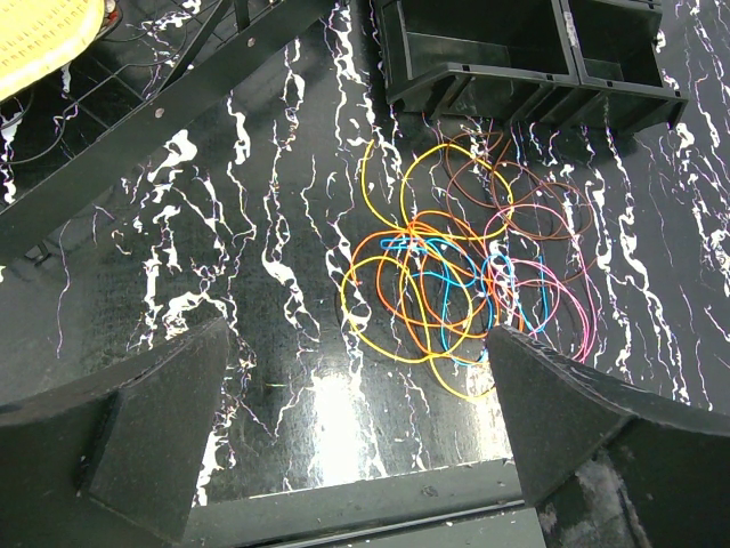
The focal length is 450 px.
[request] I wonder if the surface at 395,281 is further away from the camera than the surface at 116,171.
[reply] Yes
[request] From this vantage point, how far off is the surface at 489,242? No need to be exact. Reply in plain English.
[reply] The image puts the surface at 489,242 at a depth of 0.44 meters.
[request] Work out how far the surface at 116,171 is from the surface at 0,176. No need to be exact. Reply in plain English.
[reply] The surface at 0,176 lies at a distance from the surface at 116,171 of about 0.10 meters.
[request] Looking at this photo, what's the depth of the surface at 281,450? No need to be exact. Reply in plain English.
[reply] From the lens, the surface at 281,450 is about 0.34 meters away.
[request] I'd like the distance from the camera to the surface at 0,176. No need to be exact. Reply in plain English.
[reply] The camera is separated from the surface at 0,176 by 0.34 meters.
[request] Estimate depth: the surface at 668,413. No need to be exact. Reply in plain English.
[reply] The surface at 668,413 is at a depth of 0.08 meters.
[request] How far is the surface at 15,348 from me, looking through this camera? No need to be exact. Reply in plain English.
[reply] From the lens, the surface at 15,348 is about 0.31 meters away.
